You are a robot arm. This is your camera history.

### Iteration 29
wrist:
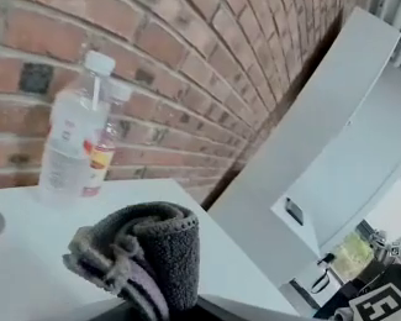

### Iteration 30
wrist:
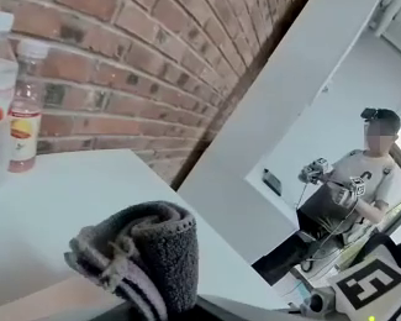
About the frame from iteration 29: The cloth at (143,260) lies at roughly 7.0cm from the camera.
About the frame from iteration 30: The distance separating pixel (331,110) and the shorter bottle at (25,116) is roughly 195.4cm.
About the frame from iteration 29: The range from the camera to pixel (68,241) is 20.2cm.
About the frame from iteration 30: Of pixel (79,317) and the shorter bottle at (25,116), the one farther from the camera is the shorter bottle at (25,116).
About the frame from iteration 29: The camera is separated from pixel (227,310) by 7.1cm.
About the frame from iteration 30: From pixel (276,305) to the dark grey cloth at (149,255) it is 41.4cm.
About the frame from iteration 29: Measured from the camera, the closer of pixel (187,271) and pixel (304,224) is pixel (187,271).
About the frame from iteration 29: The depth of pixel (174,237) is 7.8cm.
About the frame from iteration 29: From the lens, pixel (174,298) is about 7.3cm away.
